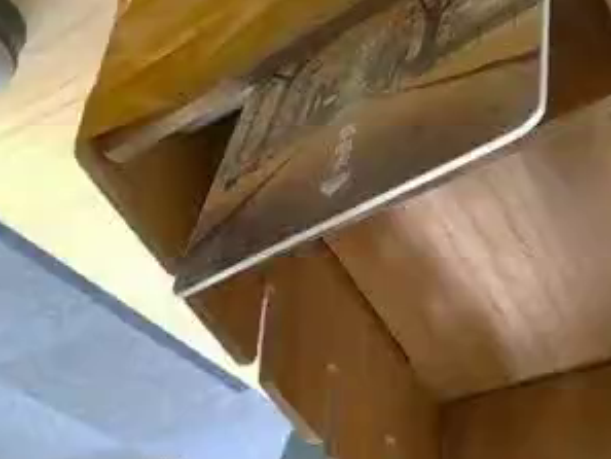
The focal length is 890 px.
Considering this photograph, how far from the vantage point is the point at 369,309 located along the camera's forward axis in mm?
234

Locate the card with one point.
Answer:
(387, 97)

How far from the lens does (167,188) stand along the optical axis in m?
0.186

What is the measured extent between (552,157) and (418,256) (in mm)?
42

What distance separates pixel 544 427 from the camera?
22.4 centimetres

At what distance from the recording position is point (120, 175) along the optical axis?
0.176 m

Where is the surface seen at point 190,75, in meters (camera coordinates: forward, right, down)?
(0.163, -0.021, -0.027)

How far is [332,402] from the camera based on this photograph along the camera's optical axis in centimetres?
20.9

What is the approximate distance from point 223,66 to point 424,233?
0.255ft

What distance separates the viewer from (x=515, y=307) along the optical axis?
22.0cm

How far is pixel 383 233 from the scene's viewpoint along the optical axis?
0.715ft

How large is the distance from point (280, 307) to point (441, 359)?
0.055m

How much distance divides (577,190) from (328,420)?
76 millimetres

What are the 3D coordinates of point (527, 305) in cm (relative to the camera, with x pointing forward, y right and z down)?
(21.9, 5.4, 1.9)

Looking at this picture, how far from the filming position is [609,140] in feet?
0.612
